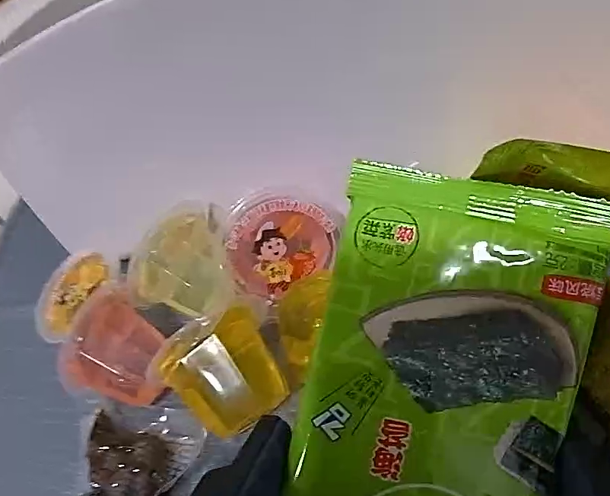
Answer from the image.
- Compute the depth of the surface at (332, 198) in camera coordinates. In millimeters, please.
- 181 millimeters
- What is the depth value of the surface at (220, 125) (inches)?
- 6.2 inches
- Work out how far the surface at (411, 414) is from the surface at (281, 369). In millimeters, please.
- 54 millimeters
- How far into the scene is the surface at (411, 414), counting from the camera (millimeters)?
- 102 millimeters
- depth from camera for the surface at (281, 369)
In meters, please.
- 0.145 meters
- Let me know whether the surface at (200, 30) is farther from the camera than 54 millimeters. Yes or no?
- yes
